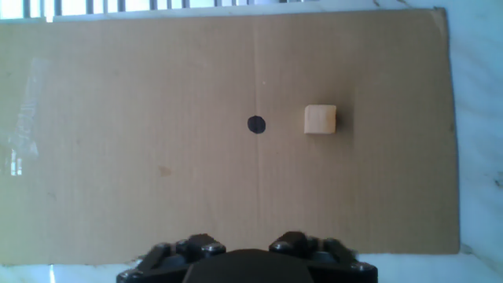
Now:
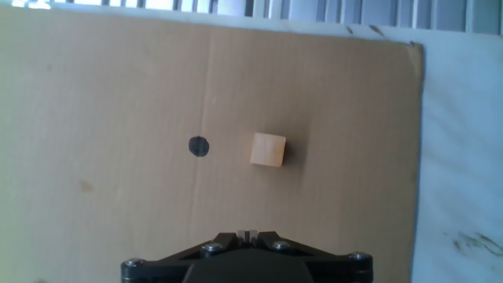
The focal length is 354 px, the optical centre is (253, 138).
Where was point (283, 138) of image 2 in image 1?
[334, 107]
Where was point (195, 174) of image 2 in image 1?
[256, 149]
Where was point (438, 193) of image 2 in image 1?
[475, 139]
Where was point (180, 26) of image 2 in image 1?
[224, 20]
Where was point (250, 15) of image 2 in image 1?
[284, 1]
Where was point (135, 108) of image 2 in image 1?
[195, 98]
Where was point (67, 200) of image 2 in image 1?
[147, 187]
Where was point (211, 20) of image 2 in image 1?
[249, 10]
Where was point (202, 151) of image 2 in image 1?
[260, 128]
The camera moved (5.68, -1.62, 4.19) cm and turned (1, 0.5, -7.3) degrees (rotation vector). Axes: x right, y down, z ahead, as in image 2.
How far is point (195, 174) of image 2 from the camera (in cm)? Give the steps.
Match in image 1: (256, 149)
Lens distortion: small
Without the rotation = (256, 149) rotated by (-1, -0.5, 7.3) degrees = (251, 155)
Parallax in x = 251 - 195 = 56 px
Pixels from centre = 251 - 253 = -2 px
Depth = (focal length * move right - pixels from centre * move ahead) / parallax = (354 * 5.68 - (-2) * 4.19) / 56 = (2010.72 - (-8.38)) / 56 = 2019.1 / 56 = 36.1 cm
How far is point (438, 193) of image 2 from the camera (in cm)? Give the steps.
Match in image 1: (475, 139)
Lens distortion: small
Without the rotation = (475, 139) rotated by (-1, -0.5, 7.3) degrees = (469, 173)
Parallax in x = 469 - 438 = 31 px
Pixels from centre = 469 - 253 = 216 px
Depth = (focal length * move right - pixels from centre * move ahead) / parallax = (354 * 5.68 - 216 * 4.19) / 31 = (2010.72 - 905.04) / 31 = 1105.68 / 31 = 35.7 cm
